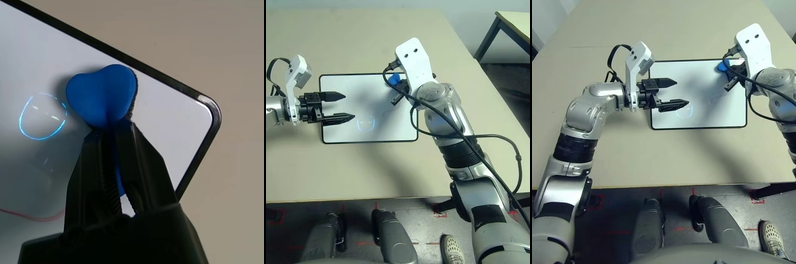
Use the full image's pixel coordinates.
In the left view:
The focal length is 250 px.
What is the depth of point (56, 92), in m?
0.168
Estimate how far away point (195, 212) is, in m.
0.181
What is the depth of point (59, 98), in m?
0.168
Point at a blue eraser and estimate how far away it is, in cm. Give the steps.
Position in the image: (102, 96)
Edges: (72, 107), (137, 89)
Apparent size = sqrt((137 - 72)**2 + (107 - 89)**2) = 67 px
Real size ~ 3.7 cm
Distance from the camera = focal length * real size / apparent size = 250 * 3.7 / 67 = 13.8 cm
